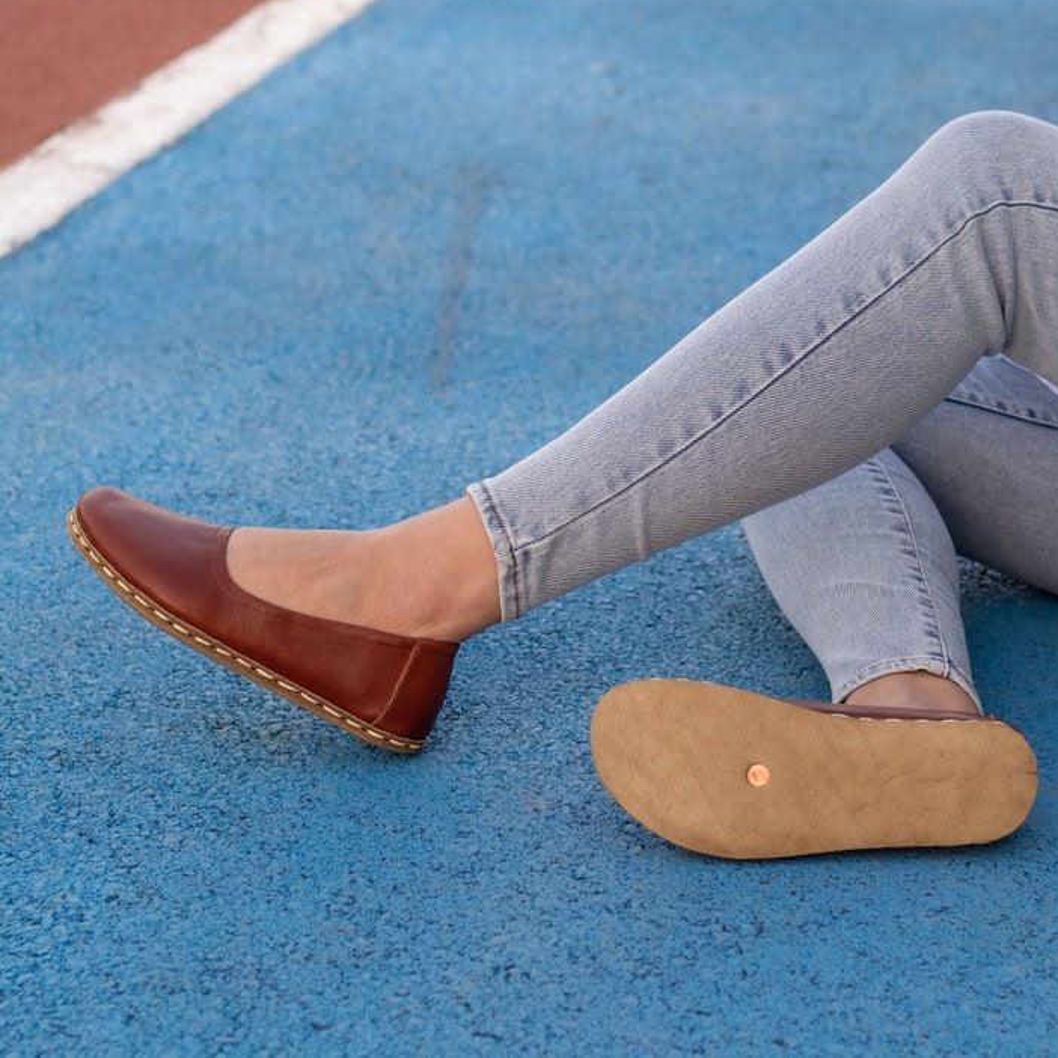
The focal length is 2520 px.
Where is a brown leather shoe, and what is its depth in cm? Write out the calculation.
Position in the image: (805, 770)
Endpoints: (594, 755), (1034, 791)
Size in the image = sqrt((1034 - 594)**2 + (791 - 755)**2) = 441 px
Real size ~ 24.5 cm
Depth = focal length * real size / size in the image = 2520 * 24.5 / 441 = 140.0 cm
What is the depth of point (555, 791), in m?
1.497
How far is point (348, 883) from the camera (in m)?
1.417
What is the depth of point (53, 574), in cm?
174.8
